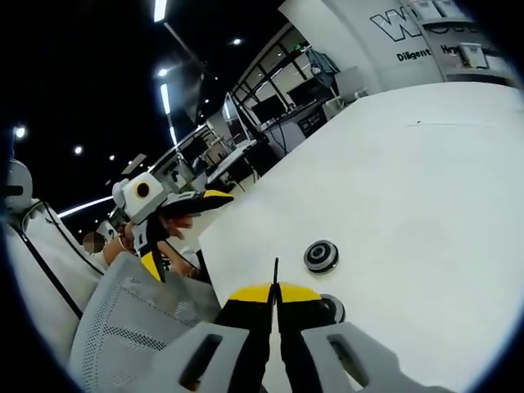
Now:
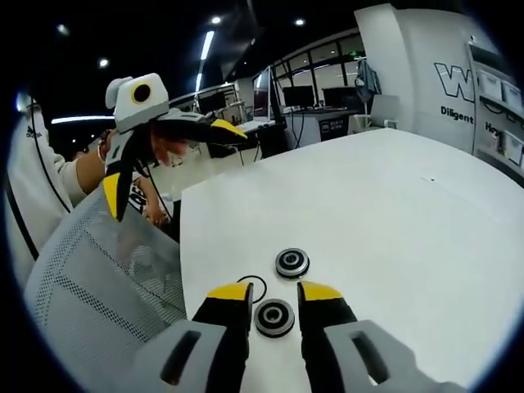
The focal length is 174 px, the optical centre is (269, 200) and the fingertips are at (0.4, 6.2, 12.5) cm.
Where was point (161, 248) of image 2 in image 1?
[197, 294]
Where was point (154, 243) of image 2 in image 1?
[189, 292]
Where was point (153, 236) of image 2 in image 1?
[186, 285]
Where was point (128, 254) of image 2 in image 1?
[172, 309]
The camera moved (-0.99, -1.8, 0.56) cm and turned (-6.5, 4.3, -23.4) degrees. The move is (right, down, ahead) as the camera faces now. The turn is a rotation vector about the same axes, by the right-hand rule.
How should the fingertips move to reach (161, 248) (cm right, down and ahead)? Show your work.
Same point in image 1: (197, 294)
Lens distortion: too large to triangulate
Depth by eye: about 26.1 cm
Right of the camera: about -19.5 cm
Down from the camera: about 8.6 cm
From the fingertips = (right, down, depth) - fingertips = (-19.5, 8.6, 26.1) - (0.4, 6.2, 12.5) = (-19.9, 2.4, 13.6) cm
Between the fingers? no
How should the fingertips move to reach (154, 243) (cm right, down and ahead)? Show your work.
Same point in image 1: (189, 292)
Lens distortion: too large to triangulate
Depth by eye: about 25.0 cm
Right of the camera: about -20.3 cm
Down from the camera: about 7.5 cm
From the fingertips = (right, down, depth) - fingertips = (-20.3, 7.5, 25.0) - (0.4, 6.2, 12.5) = (-20.7, 1.3, 12.5) cm
Between the fingers? no
